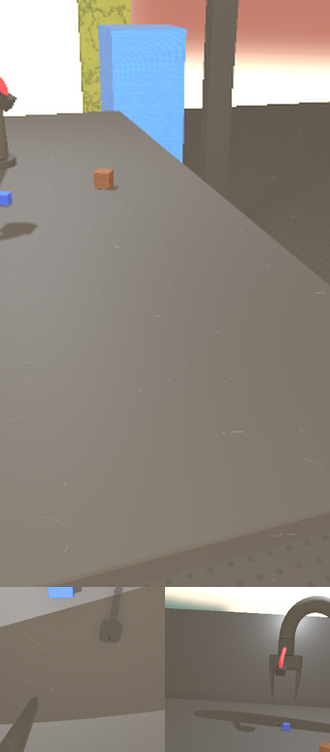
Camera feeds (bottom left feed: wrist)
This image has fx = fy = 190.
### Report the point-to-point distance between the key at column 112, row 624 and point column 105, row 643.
Roughly 2.3 cm.

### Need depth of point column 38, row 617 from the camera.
Roughly 19.3 cm.

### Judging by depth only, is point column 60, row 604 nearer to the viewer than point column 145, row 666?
Yep.

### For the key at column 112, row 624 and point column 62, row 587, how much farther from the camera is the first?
Roughly 3.5 cm.

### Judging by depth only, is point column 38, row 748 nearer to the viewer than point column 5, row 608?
Nope.

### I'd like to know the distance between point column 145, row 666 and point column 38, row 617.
Roughly 13.3 cm.

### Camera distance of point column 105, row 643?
Roughly 20.6 cm.

